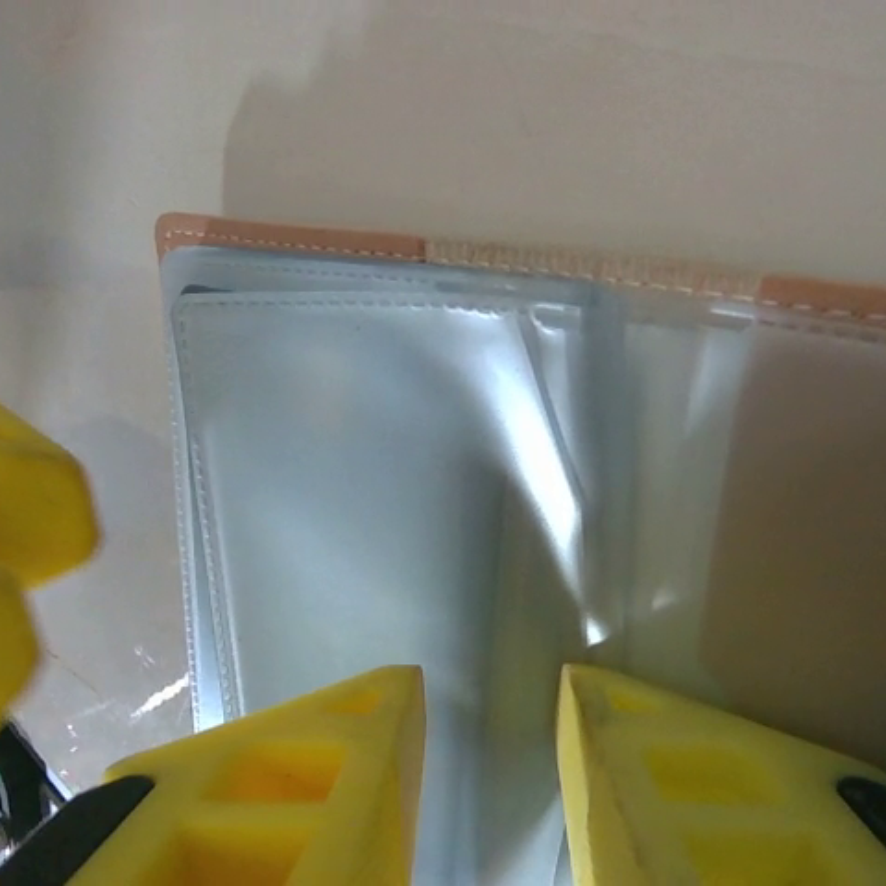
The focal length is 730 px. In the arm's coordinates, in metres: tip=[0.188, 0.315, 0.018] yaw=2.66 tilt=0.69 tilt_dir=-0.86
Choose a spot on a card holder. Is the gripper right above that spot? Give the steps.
Card holder: at (305, 242)
Going straight down, the gripper lands at: (501, 698)
Gap right in the image ≈ -0.041 m
Gap up in the image ≈ 0.059 m
Image right, in the arm's axes = (cos(yaw), sin(yaw)) = (cos(2.66), sin(2.66)) = (-0.886, 0.463)
Image up, in the arm's axes = (-sin(yaw), cos(yaw)) = (-0.463, -0.886)
Move = gap right × image right + gap up × image up = -0.041 × (-0.886, 0.463) + 0.059 × (-0.463, -0.886) = (0.009, -0.071) m
New position = tip + move = (0.188, 0.315) + (0.009, -0.071) = (0.197, 0.244) m
Distance to move = √(0.009² + (-0.071)²) = 0.072 m
Lined up (within 0.02 m)? 0.072 ≥ 0.02, so no
